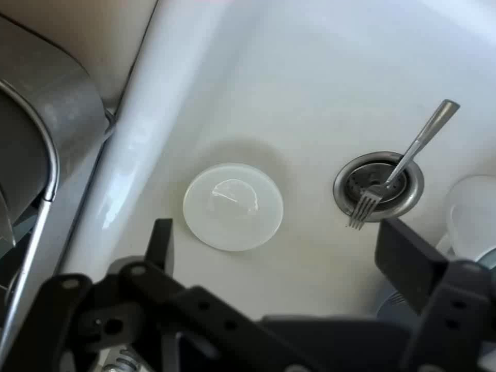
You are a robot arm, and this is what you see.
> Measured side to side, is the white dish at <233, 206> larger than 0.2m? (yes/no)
No.
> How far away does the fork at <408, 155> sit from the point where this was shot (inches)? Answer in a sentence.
The fork at <408, 155> is at a depth of 18.9in.
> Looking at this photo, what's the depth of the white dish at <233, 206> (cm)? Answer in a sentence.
The white dish at <233, 206> has a depth from the camera of 53.6cm.
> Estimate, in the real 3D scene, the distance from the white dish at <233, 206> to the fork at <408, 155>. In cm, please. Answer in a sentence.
The 3D distance between the white dish at <233, 206> and the fork at <408, 155> comes to 23.5cm.
